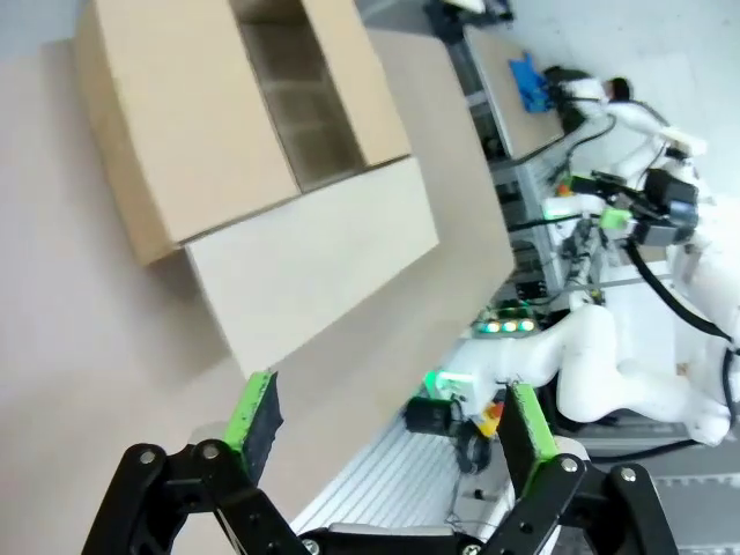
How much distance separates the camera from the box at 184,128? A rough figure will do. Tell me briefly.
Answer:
That's 12in.
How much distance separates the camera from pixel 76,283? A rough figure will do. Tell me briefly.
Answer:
That's 12in.
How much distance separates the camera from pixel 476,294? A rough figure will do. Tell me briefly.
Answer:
That's 34in.
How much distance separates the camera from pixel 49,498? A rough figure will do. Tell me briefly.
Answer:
That's 10in.
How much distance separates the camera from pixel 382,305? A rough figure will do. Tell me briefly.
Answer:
That's 25in.
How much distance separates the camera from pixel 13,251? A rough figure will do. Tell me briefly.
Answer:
That's 11in.
